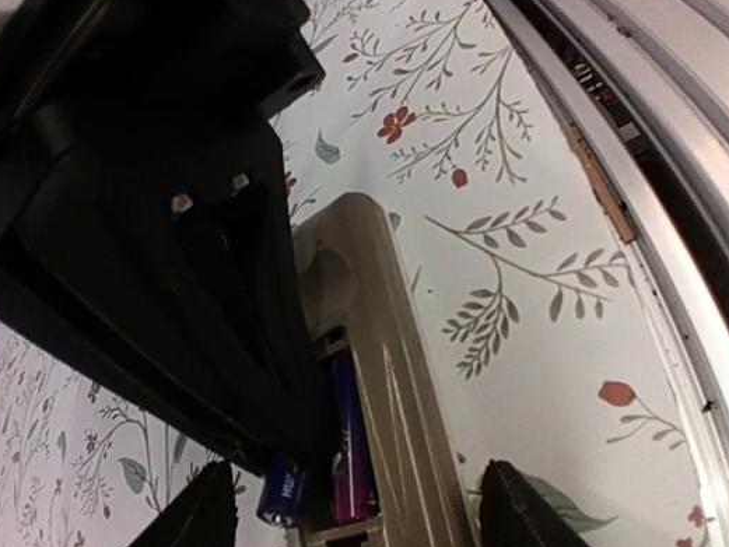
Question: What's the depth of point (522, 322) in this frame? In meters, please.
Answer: Maybe 0.119 m.

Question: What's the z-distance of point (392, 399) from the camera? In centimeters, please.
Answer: 10.9 cm from the camera.

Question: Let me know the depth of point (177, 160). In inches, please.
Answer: 3.2 in.

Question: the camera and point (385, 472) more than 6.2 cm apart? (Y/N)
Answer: Y

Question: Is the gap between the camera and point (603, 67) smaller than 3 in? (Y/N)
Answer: N

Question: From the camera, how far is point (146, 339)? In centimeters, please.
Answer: It's about 7.6 cm away.

